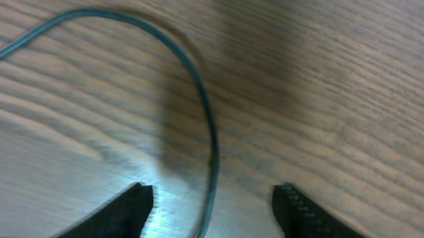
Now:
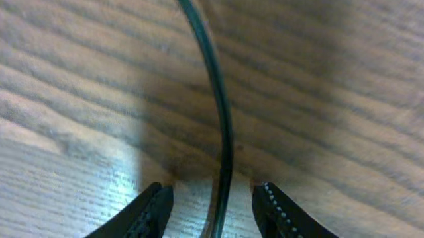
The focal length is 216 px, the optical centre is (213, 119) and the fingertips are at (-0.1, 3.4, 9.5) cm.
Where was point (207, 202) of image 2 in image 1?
[201, 195]
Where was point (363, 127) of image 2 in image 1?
[304, 144]
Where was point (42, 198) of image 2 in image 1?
[85, 192]
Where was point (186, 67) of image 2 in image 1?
[189, 104]
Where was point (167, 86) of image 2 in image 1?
[176, 116]
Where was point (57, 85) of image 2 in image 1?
[103, 114]
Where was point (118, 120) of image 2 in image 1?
[143, 138]
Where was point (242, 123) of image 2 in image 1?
[225, 141]
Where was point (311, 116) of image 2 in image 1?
[271, 137]
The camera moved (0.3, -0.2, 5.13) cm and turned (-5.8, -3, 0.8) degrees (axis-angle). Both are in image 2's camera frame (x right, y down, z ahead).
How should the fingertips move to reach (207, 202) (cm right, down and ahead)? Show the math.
Match in image 1: (201, 195)
Lens distortion: small
Without the rotation = (201, 195) rotated by (5.8, 3, -0.8) degrees = (213, 171)
Disparity in y = 171 - 202 = -31 px
Pixels from centre = 171 - 119 = 52 px
Depth = (focal length · move down - pixels from centre · move ahead) / disparity = (216 · (-0.2) - 52 · 5.13) / (-31) = (-43.2 - 266.76) / (-31) = -309.96 / (-31) = 10.0 cm
Right of the camera = (x - centre x) · depth / focal length = (207 - 213) · 10.0 / 216 = -0.3 cm
Down from the camera = (y - centre y) · depth / focal length = (202 - 119) · 10.0 / 216 = 3.8 cm
Offset = (right, down, depth) - fingertips = (-0.3, 3.8, 10.0) - (-0.1, 3.4, 9.5) = (-0.2, 0.4, 0.5) cm
If I closed now, would that point be between the fingertips? yes
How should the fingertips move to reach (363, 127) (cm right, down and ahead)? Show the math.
Match in image 1: (304, 144)
Lens distortion: small
Without the rotation = (304, 144) rotated by (5.8, 3, -0.8) degrees = (317, 121)
Disparity in x = 317 - 363 = -46 px
Pixels from centre = 317 - 213 = 104 px
Depth = (focal length · move right - pixels from centre · move ahead) / disparity = (216 · 0.3 - 104 · 5.13) / (-46) = (64.8 - 533.52) / (-46) = -468.72 / (-46) = 10.2 cm
Right of the camera = (x - centre x) · depth / focal length = (363 - 213) · 10.2 / 216 = 7.1 cm
Down from the camera = (y - centre y) · depth / focal length = (127 - 119) · 10.2 / 216 = 0.4 cm
Offset = (right, down, depth) - fingertips = (7.1, 0.4, 10.2) - (-0.1, 3.4, 9.5) = (7.2, -3.0, 0.7) cm
If I closed now, would that point be between the fingertips? no
